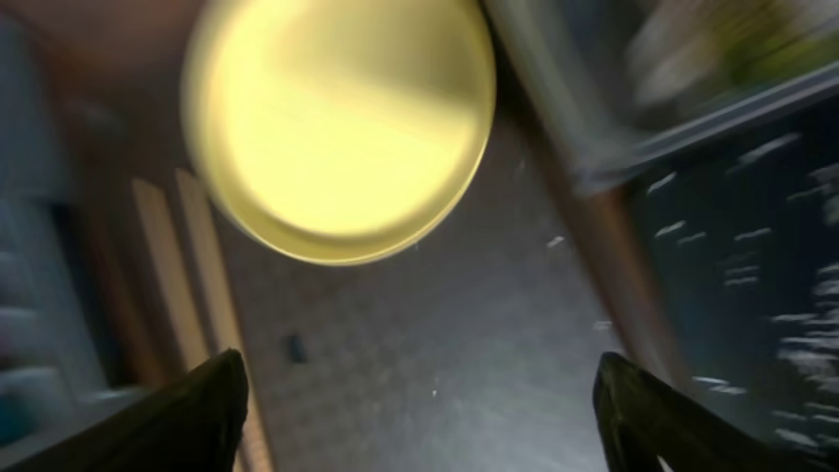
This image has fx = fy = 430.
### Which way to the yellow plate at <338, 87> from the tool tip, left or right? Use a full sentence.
To grasp the yellow plate at <338, 87>, the jaws have to slide left.

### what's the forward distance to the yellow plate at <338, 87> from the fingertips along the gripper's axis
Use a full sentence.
The yellow plate at <338, 87> lies ahead of the gripper tips, along the gripper axis, by 214 mm.

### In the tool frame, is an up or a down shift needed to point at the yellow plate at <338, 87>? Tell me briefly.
Move the gripper up.

